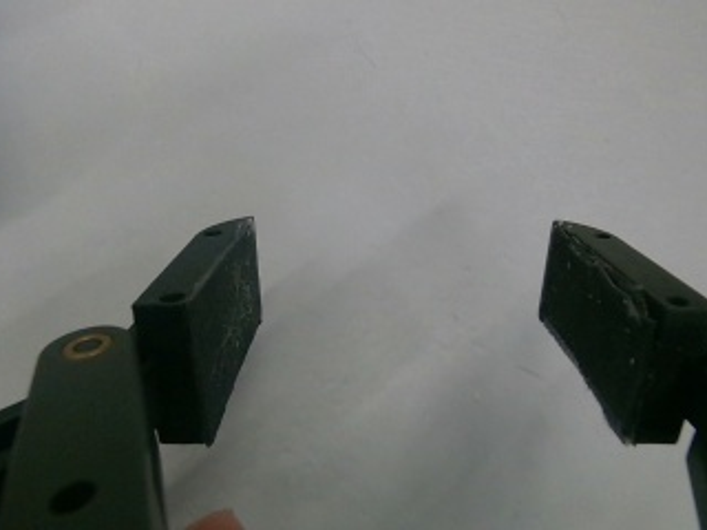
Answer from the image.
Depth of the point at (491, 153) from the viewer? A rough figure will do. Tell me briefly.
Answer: Around 15 centimetres.
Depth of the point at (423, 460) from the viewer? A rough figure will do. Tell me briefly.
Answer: Around 11 centimetres.
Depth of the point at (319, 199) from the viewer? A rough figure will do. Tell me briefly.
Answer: Around 13 centimetres.
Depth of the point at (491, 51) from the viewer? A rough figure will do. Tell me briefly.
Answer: Around 16 centimetres.
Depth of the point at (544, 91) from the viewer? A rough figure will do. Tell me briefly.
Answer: Around 16 centimetres.
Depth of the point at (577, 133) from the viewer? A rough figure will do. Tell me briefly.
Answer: Around 16 centimetres.
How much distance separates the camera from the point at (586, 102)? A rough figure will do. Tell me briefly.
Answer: Maybe 16 centimetres.
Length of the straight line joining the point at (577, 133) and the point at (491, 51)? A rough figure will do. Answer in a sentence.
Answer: That's roughly 4 centimetres.
